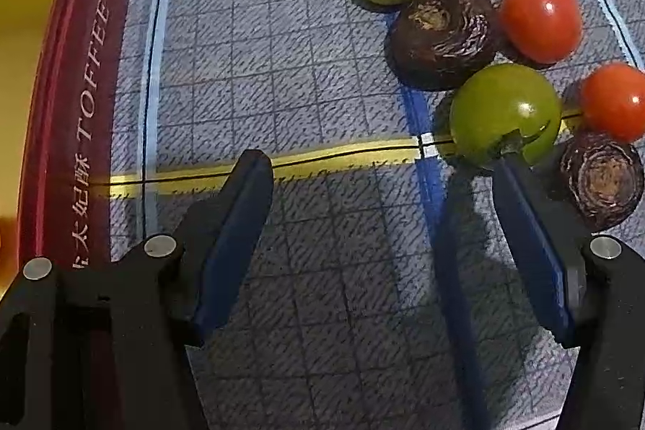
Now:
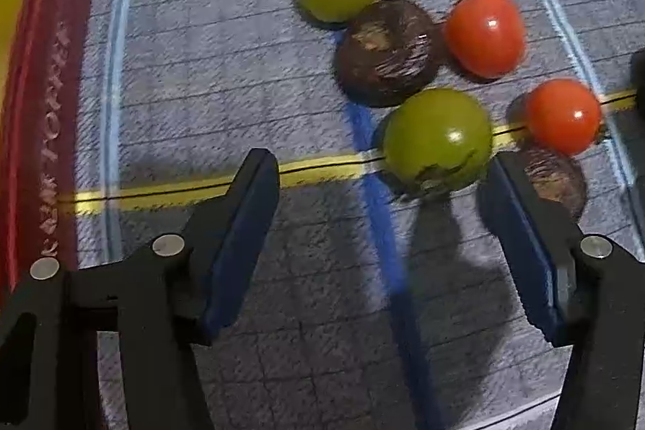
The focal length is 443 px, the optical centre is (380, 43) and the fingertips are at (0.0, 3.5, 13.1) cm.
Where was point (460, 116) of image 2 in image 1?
[530, 91]
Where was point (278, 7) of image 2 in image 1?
out of view
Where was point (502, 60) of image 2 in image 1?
[559, 44]
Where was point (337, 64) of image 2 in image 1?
[390, 46]
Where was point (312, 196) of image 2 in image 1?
[363, 181]
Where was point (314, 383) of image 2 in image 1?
[361, 379]
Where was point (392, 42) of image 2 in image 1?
[448, 23]
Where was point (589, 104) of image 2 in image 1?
out of view
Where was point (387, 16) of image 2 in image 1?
out of view
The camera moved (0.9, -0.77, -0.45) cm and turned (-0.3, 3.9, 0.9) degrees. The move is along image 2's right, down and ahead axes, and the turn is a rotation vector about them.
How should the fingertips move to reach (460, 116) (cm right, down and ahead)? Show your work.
Same point in image 1: (530, 91)
Lens distortion: too large to triangulate
Depth by eye ≈ 13.5 cm
Right of the camera = (x − centre x) × depth ÷ focal length = (460 − 380) × 13.5 ÷ 443 = 2.4 cm
Down from the camera = (y − centre y) × depth ÷ focal length = (116 − 43) × 13.5 ÷ 443 = 2.2 cm
From the fingertips = (right, down, depth) − fingertips = (2.4, 2.2, 13.5) − (0.0, 3.5, 13.1) = (2.4, -1.3, 0.4) cm
If I closed now, would that point be between the fingertips? maybe
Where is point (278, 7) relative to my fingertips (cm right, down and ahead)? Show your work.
Same point in image 1: out of view, so can't triangulate
Depth by eye ≈ 19.0 cm
Right of the camera = (x − centre x) × depth ÷ focal length = (278 − 380) × 19.0 ÷ 443 = -4.4 cm
Down from the camera = (y − centre y) × depth ÷ focal length = (7 − 43) × 19.0 ÷ 443 = -1.5 cm
From the fingertips = (right, down, depth) − fingertips = (-4.4, -1.5, 19.0) − (0.0, 3.5, 13.1) = (-4.4, -5.0, 5.9) cm
If I closed now, would that point be between the fingertips? no
